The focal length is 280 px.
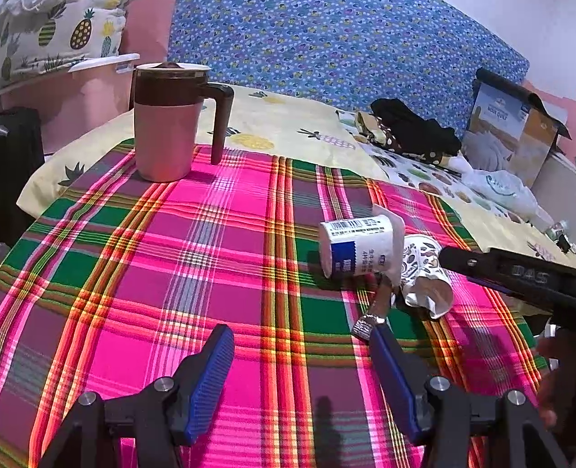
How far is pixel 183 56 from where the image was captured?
1086 millimetres

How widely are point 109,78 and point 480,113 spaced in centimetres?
162.8

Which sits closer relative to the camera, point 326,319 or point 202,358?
point 202,358

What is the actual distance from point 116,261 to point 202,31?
1313 mm

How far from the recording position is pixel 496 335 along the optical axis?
21.8 centimetres

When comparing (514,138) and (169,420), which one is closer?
(169,420)

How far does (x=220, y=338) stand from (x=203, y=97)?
0.256m

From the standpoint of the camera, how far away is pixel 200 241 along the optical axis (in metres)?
0.239

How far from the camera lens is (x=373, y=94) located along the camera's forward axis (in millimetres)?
1218

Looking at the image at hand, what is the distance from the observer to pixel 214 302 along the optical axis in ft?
0.626

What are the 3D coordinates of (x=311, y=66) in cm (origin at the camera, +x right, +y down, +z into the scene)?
(9.9, -79.8, 115.0)

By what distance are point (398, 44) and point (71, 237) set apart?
1.451m

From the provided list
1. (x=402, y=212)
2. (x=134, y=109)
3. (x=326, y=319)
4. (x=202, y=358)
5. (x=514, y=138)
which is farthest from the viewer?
(x=514, y=138)

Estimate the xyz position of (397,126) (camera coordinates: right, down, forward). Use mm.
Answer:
(425, -434, 987)

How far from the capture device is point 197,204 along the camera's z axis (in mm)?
279

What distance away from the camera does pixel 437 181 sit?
0.849 metres

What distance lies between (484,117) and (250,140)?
1.208 metres

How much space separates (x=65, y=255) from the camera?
18.1cm

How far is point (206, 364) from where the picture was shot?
0.084 metres

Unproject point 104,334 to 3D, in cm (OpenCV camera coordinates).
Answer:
(-12.1, 6.2, 14.4)

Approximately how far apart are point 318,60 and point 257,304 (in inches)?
50.80

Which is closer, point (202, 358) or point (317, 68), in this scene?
point (202, 358)

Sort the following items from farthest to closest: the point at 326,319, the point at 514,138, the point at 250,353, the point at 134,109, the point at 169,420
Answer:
1. the point at 514,138
2. the point at 134,109
3. the point at 326,319
4. the point at 250,353
5. the point at 169,420
